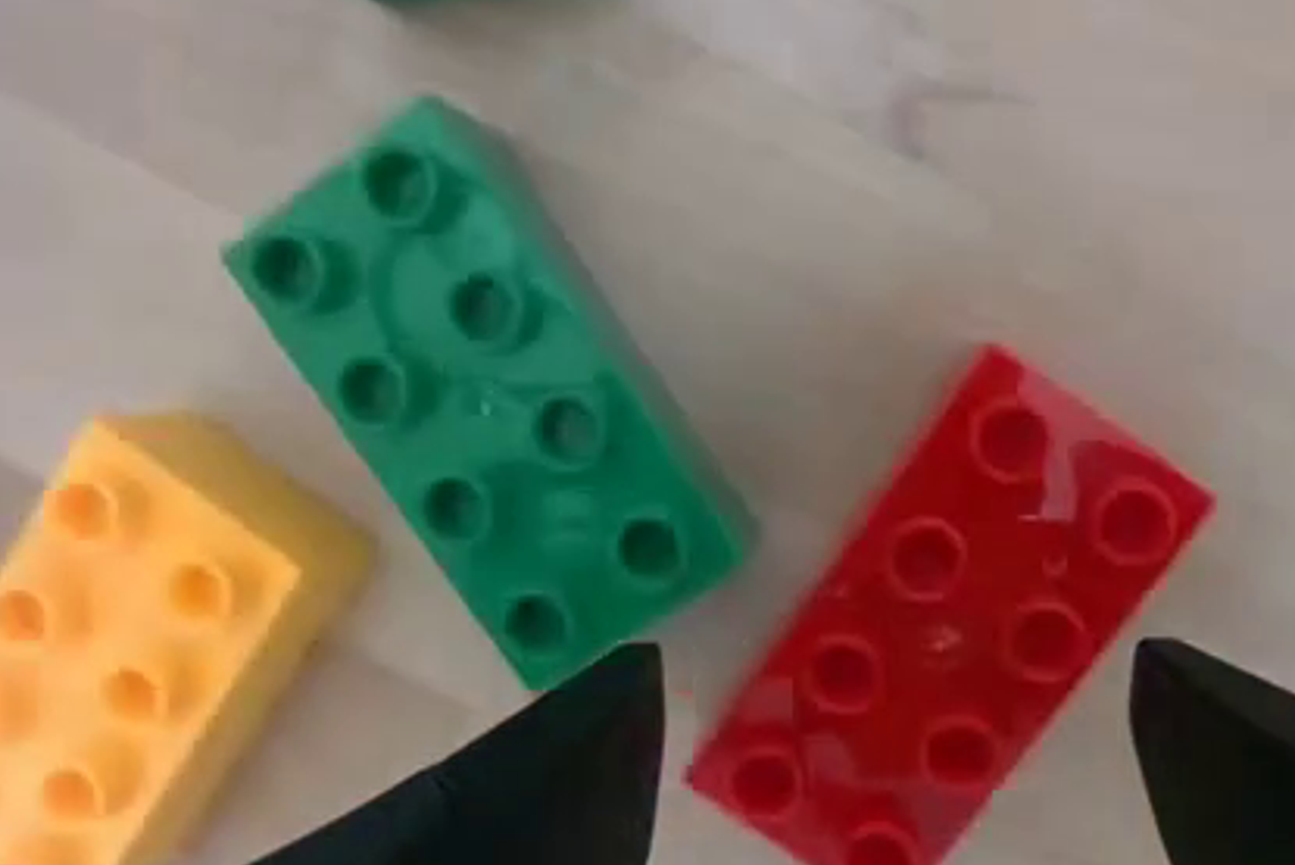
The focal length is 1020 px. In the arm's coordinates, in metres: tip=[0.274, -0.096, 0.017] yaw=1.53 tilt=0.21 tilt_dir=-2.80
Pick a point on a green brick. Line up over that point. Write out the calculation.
Green brick: pixel (485, 388)
Going straight down, the gripper lands at: (896, 667)
Gap right in the image ≈ -0.046 m
Gap up in the image ≈ 0.031 m
Image right, in the arm's axes = (cos(yaw), sin(yaw)) = (cos(1.53), sin(1.53)) = (0.041, 0.999)
Image up, in the arm's axes = (-sin(yaw), cos(yaw)) = (-0.999, 0.041)
Move = gap right × image right + gap up × image up = -0.046 × (0.041, 0.999) + 0.031 × (-0.999, 0.041) = (-0.033, -0.045) m
Target = tip + move = (0.274, -0.096) + (-0.033, -0.045) = (0.241, -0.141) m
Distance to move = √((-0.033)² + (-0.045)²) = 0.056 m
Lined up to begin with (within 0.02 m)? 0.056 ≥ 0.02, so no
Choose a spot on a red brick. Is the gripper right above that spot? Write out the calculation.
Red brick: pixel (956, 626)
Going straight down, the gripper lands at: (896, 667)
Gap right in the image ≈ 0.006 m
Gap up in the image ≈ 0.005 m
Image right, in the arm's axes = (cos(yaw), sin(yaw)) = (cos(1.53), sin(1.53)) = (0.041, 0.999)
Image up, in the arm's axes = (-sin(yaw), cos(yaw)) = (-0.999, 0.041)
Move = gap right × image right + gap up × image up = 0.006 × (0.041, 0.999) + 0.005 × (-0.999, 0.041) = (-0.005, 0.006) m
Target = tip + move = (0.274, -0.096) + (-0.005, 0.006) = (0.269, -0.090) m
Distance to move = √((-0.005)² + 0.006²) = 0.008 m
Lined up (within 0.02 m)? 0.008 < 0.02, so yes
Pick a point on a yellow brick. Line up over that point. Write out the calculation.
Yellow brick: pixel (104, 647)
Going straight down, the gripper lands at: (896, 667)
Gap right in the image ≈ -0.094 m
Gap up in the image ≈ 0.000 m
Image right, in the arm's axes = (cos(yaw), sin(yaw)) = (cos(1.53), sin(1.53)) = (0.041, 0.999)
Image up, in the arm's axes = (-sin(yaw), cos(yaw)) = (-0.999, 0.041)
Move = gap right × image right + gap up × image up = -0.094 × (0.041, 0.999) + 0.000 × (-0.999, 0.041) = (-0.004, -0.094) m
Target = tip + move = (0.274, -0.096) + (-0.004, -0.094) = (0.270, -0.190) m
Distance to move = √((-0.004)² + (-0.094)²) = 0.094 m
Lined up to begin with (within 0.02 m)? 0.094 ≥ 0.02, so no
